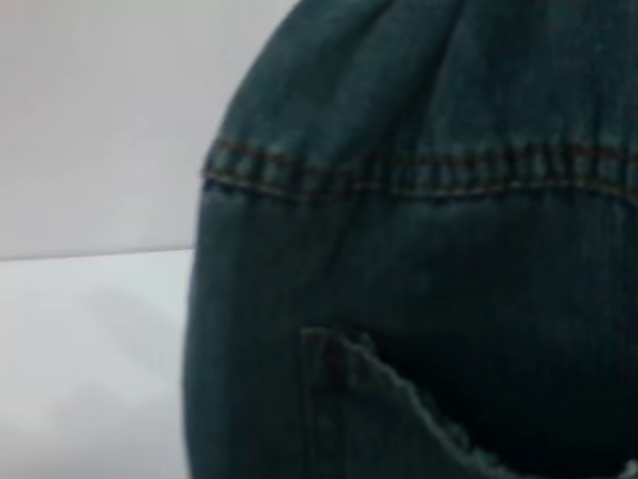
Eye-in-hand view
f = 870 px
- What depth does the camera see the spot at pixel column 3, row 156 at? Roughly is fine.
- About 0.43m
- Which is farther out, the spot at pixel column 90, row 361 or the spot at pixel column 189, row 173?
- The spot at pixel column 189, row 173
- How distant is the spot at pixel column 253, row 10 from the spot at pixel column 49, row 278? Roughly is fine.
- About 0.21m
- Which of these two is further from the camera: the spot at pixel column 162, row 263, the spot at pixel column 49, row 278?
- The spot at pixel column 162, row 263
- How far away from the viewer does the spot at pixel column 140, row 95 sit? Roughly is fine.
- About 0.49m
- Taking 0.3m as the threshold, is the spot at pixel column 253, row 10 beyond it from the camera? Write 1 for yes and 0 for no.
- 1
- Distance of the spot at pixel column 90, row 361 relative to the spot at pixel column 189, row 173? Roughly is fine.
- About 0.21m
